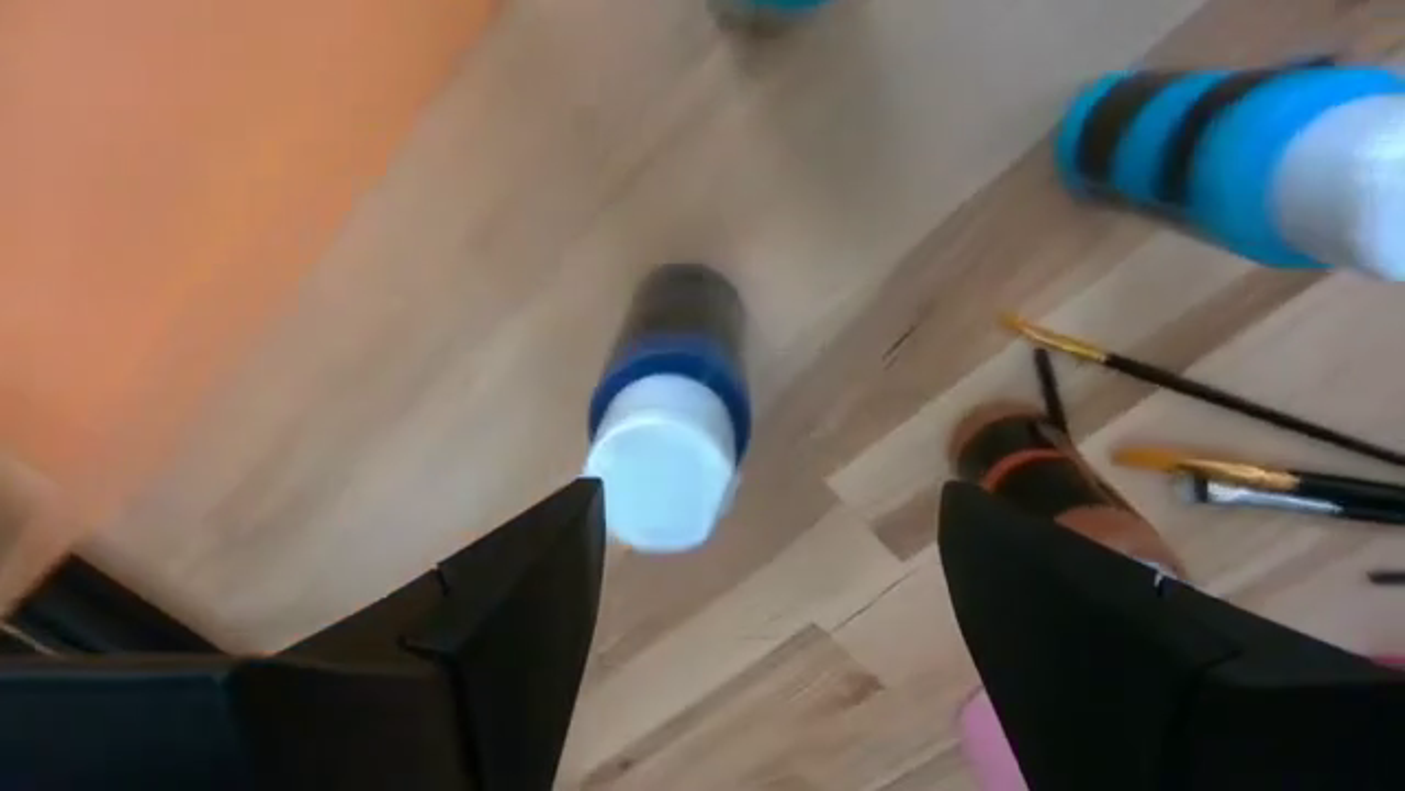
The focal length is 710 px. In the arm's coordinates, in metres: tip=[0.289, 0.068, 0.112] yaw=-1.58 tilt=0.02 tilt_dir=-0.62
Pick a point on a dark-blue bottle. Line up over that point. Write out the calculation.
Dark-blue bottle: at (664, 411)
Going straight down, the gripper lands at: (757, 444)
Error right in the picture ≈ -0.018 m
Error up in the picture ≈ 0.012 m
Picture right, in the arm's axes = (cos(yaw), sin(yaw)) = (cos(-1.58), sin(-1.58)) = (-0.009, -1.000)
Picture up, in the arm's axes = (-sin(yaw), cos(yaw)) = (1.000, -0.009)
Move = error right × picture right + error up × picture up = -0.018 × (-0.009, -1.000) + 0.012 × (1.000, -0.009) = (0.012, 0.018) m
Goal = tip + move = (0.289, 0.068) + (0.012, 0.018) = (0.301, 0.086) m
Distance to move = √(0.012² + 0.018²) = 0.022 m
Lined up before the move (within 0.02 m)? 0.022 ≥ 0.02, so no
